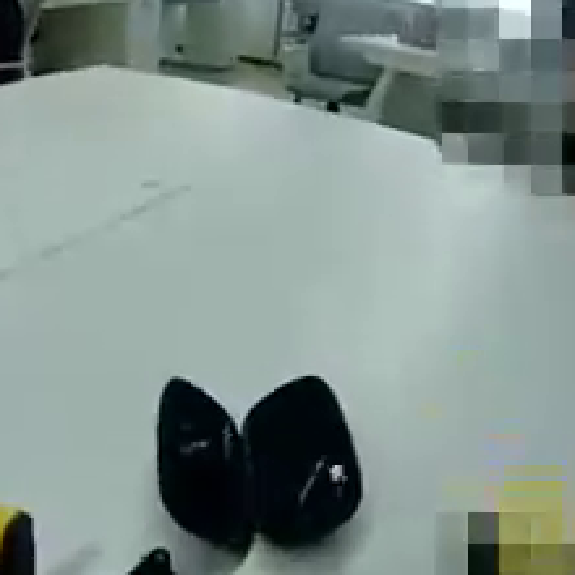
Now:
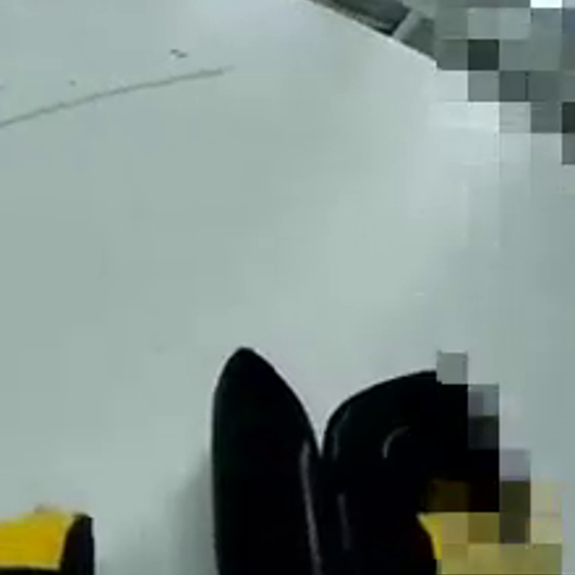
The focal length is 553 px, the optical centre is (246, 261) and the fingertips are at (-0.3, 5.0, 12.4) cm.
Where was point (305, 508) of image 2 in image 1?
[227, 468]
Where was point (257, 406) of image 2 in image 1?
[186, 413]
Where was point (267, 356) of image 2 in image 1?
[196, 383]
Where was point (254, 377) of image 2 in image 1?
[184, 395]
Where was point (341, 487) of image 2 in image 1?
[252, 452]
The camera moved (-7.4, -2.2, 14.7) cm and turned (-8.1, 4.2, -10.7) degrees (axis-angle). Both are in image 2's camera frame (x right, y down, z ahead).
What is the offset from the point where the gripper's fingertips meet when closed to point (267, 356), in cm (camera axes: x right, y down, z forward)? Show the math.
Same point in image 1: (196, 383)
Lens distortion: small
Without the rotation = (196, 383) rotated by (8.1, -4.2, 10.7) degrees = (142, 289)
Shift in x = 142 - 267 = -125 px
Pixels from centre = 142 - 246 = -104 px
Depth = (focal length * move right - pixels from centre * move ahead) / shift = (553 * (-7.4) - (-104) * 14.7) / (-125) = (-4092.2 - (-1528.8)) / (-125) = -2563.4 / (-125) = 20.5 cm
Right of the camera = (x - centre x) * depth / focal length = (267 - 246) * 20.5 / 553 = 0.8 cm
Down from the camera = (y - centre y) * depth / focal length = (356 - 261) * 20.5 / 553 = 3.5 cm
Offset = (right, down, depth) - fingertips = (0.8, 3.5, 20.5) - (-0.3, 5.0, 12.4) = (1.1, -1.5, 8.1) cm
Would closing now pinch that exact spot? no
